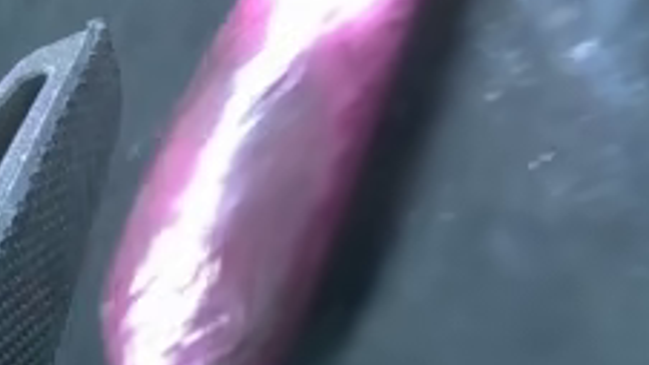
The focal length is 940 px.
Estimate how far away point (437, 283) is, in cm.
21.4
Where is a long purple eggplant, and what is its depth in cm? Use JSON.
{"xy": [248, 188], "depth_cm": 19.0}
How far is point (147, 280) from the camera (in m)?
0.19
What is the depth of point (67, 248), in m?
0.11
